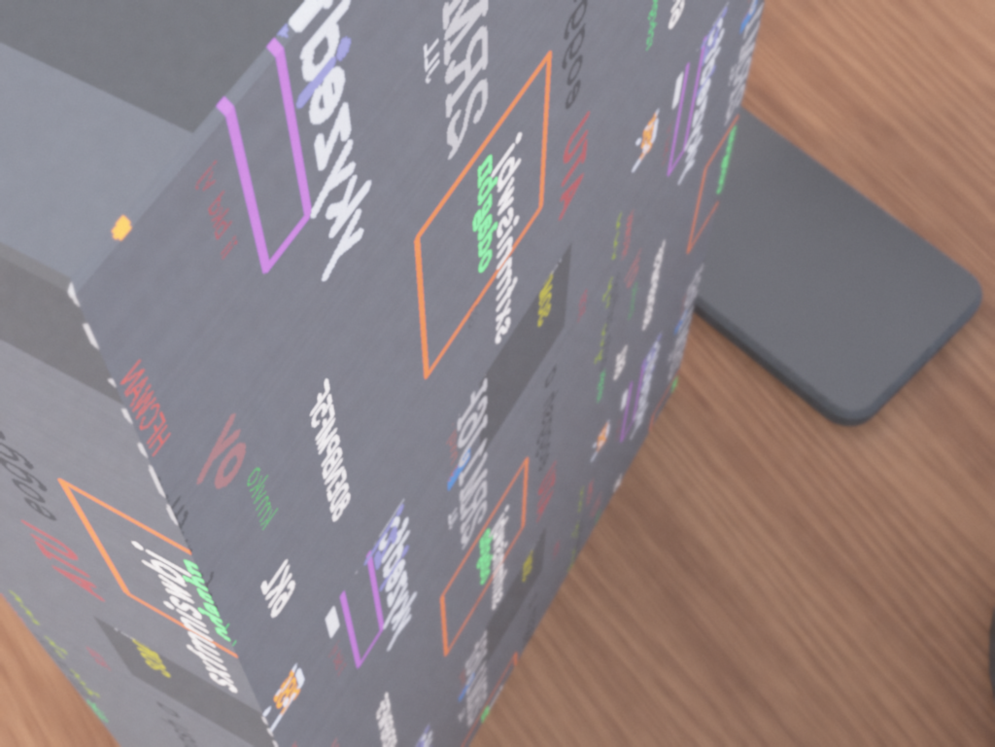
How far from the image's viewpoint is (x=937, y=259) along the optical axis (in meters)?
0.463

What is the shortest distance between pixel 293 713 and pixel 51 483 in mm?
72

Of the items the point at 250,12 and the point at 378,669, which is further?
the point at 378,669

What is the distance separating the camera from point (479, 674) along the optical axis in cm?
35.6

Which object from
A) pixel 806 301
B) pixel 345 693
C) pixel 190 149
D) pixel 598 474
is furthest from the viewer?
pixel 806 301

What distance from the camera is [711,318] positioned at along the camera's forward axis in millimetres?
454

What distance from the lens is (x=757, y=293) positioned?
1.497 feet

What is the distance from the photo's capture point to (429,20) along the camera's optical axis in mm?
149

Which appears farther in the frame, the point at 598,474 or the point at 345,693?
the point at 598,474

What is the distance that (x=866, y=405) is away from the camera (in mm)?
436

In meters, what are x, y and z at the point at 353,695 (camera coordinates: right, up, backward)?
(-0.025, -0.055, -0.248)

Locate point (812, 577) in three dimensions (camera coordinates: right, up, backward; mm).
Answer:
(91, -59, -418)

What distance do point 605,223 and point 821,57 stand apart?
0.284 metres

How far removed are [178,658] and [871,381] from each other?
0.943ft

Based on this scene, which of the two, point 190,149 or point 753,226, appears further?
point 753,226

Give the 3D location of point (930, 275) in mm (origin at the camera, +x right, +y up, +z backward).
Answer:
(137, 31, -460)

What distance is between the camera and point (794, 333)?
0.449 m

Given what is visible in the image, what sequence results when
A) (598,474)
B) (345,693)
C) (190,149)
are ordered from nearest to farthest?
(190,149) < (345,693) < (598,474)

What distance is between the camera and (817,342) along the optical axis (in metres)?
0.447

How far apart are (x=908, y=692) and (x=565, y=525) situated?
11.1 cm

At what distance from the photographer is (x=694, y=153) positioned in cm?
30.8

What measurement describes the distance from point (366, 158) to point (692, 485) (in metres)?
0.296

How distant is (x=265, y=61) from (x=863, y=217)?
1.235 ft
